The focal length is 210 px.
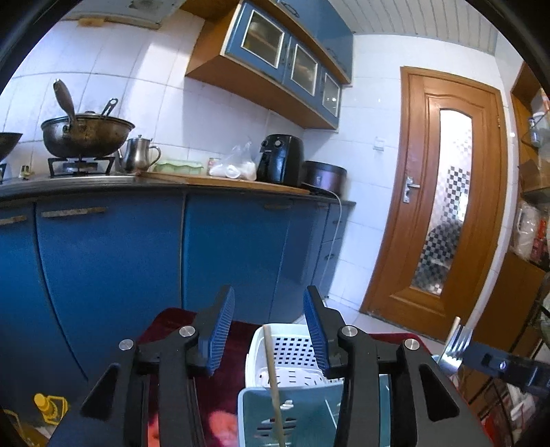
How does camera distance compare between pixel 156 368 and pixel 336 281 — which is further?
pixel 336 281

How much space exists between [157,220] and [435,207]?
148.5 cm

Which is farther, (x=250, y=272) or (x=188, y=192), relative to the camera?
(x=250, y=272)

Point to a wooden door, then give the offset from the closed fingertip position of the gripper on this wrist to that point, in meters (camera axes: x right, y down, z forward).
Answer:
[447, 206], offset (1.145, -0.225, 0.886)

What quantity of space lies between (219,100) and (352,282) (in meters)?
1.501

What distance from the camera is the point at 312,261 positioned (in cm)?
117.9

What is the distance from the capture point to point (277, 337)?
26.1 centimetres

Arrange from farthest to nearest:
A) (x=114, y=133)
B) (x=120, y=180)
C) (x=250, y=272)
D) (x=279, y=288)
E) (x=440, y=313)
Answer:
1. (x=440, y=313)
2. (x=279, y=288)
3. (x=250, y=272)
4. (x=114, y=133)
5. (x=120, y=180)

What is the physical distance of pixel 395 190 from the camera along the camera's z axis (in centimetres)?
122.6

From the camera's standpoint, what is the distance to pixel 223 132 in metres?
1.055

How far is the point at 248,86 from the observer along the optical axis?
898 millimetres

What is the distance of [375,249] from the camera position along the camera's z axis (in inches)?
53.70

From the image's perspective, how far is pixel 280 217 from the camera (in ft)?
2.699

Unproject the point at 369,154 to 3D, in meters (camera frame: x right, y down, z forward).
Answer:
(0.700, -0.573, 1.312)

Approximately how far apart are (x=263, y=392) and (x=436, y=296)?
1.540 meters

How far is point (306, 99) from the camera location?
40.70 inches

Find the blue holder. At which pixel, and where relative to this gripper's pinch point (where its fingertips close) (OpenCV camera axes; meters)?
(292, 413), offset (0.017, 0.103, -0.009)

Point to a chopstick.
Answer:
(273, 378)

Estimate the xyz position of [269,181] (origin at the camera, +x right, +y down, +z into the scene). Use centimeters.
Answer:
(-0.7, -27.5, 105.8)

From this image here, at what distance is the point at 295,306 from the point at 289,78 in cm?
127.2
